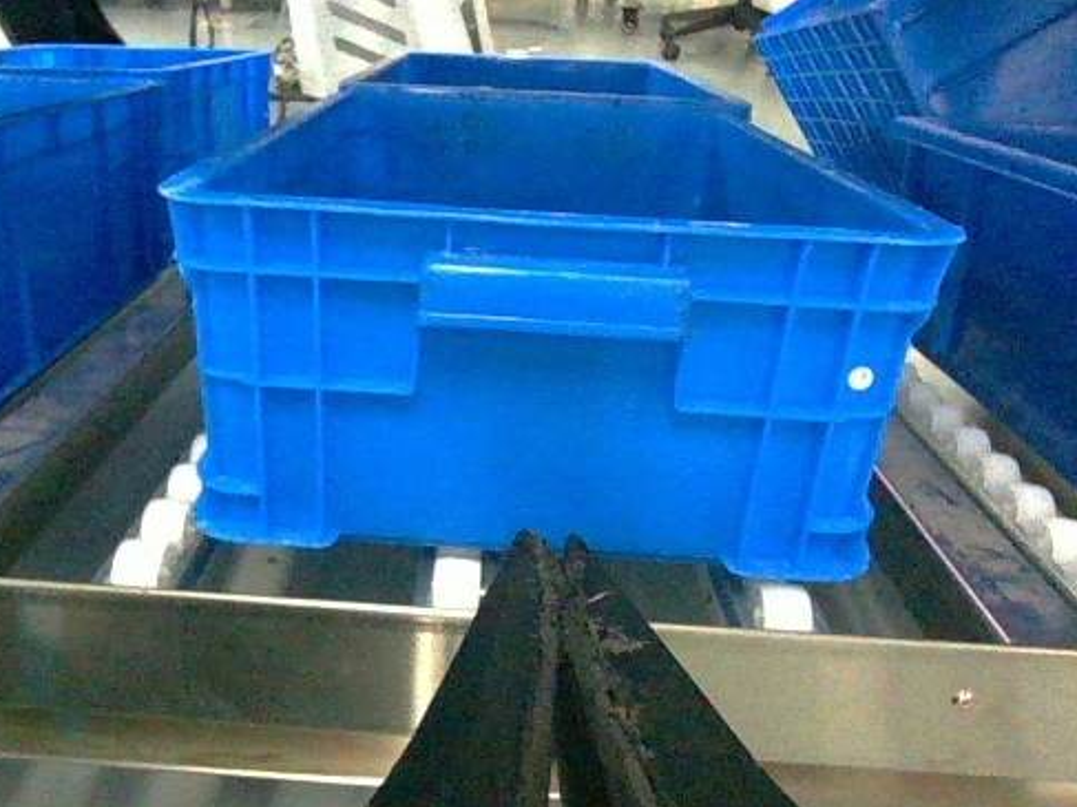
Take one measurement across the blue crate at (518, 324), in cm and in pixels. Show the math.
Actual size ≈ 28.8 cm
Edge pixels: (195, 304), (905, 350)
Size in the image = √((905 − 195)² + (350 − 304)²) = 711 px
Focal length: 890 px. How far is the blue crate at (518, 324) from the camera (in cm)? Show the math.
Depth = focal length × actual size ÷ size in the image = 890 × 28.8 ÷ 711 = 36.1 cm
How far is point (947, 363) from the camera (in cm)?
66.8
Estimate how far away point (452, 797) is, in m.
0.063
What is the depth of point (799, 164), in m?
0.516
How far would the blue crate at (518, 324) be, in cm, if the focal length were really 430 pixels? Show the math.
Depth = focal length × actual size ÷ size in the image = 430 × 28.8 ÷ 711 = 17.4 cm
